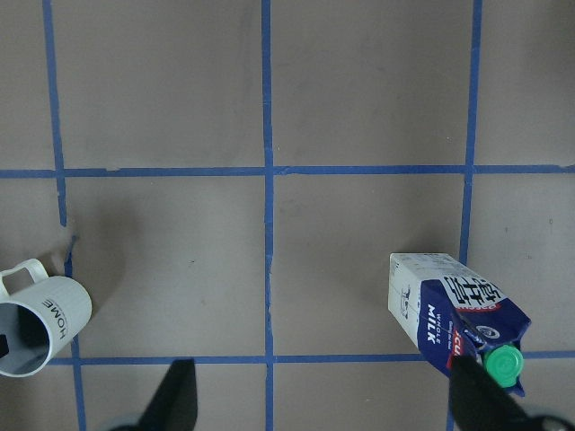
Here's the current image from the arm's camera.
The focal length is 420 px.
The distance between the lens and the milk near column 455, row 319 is 348 millimeters.
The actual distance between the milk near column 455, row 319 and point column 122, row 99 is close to 414 millimeters.
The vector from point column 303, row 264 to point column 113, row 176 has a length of 248 millimeters.
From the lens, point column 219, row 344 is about 526 millimeters away.
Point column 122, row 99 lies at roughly 476 millimeters from the camera.
